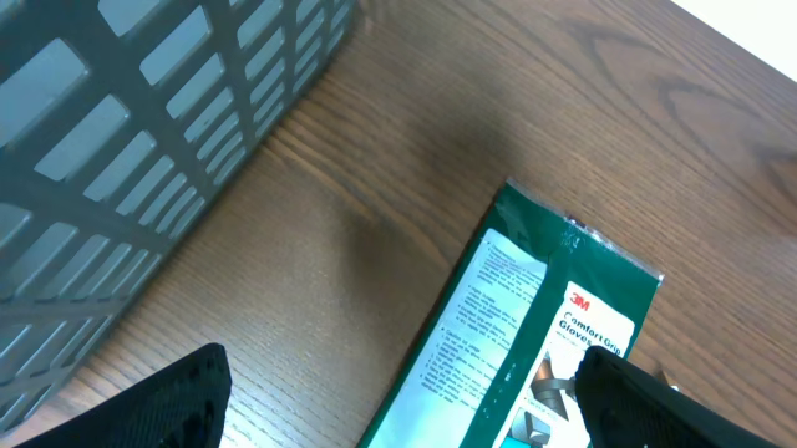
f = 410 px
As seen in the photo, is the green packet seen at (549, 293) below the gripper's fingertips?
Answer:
no
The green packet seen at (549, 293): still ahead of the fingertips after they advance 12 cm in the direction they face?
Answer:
yes
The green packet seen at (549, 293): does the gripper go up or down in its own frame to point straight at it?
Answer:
down
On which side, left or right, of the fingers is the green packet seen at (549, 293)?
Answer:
right
